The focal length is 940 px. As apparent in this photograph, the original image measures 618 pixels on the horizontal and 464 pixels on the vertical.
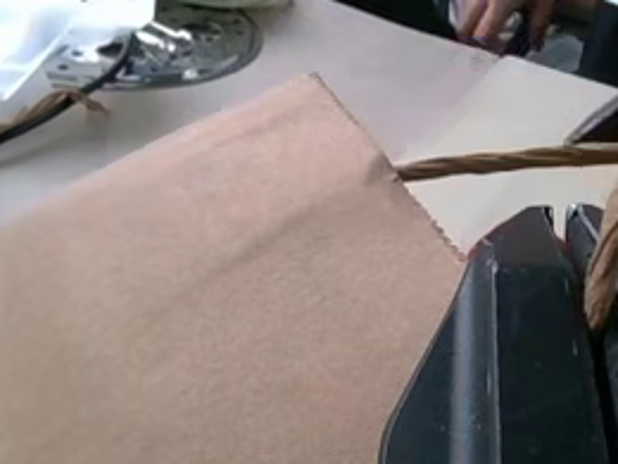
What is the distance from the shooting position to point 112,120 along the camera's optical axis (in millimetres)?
536

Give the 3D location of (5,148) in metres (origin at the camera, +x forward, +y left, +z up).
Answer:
(0.492, 0.147, 0.042)

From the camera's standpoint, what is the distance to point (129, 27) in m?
0.568

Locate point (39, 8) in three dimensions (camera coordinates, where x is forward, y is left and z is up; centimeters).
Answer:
(54.3, 14.6, 12.4)

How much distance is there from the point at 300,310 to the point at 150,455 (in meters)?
0.027

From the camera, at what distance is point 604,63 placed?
2.724 ft

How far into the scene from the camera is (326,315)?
13.2 cm

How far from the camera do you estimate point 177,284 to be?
143 millimetres

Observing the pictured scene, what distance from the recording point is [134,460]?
0.125 metres

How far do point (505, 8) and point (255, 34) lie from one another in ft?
0.791

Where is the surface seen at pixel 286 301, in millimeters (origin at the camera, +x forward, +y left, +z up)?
(136, 3, -10)

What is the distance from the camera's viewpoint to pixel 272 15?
732mm

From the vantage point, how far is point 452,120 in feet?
1.988

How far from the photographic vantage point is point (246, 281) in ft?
0.459
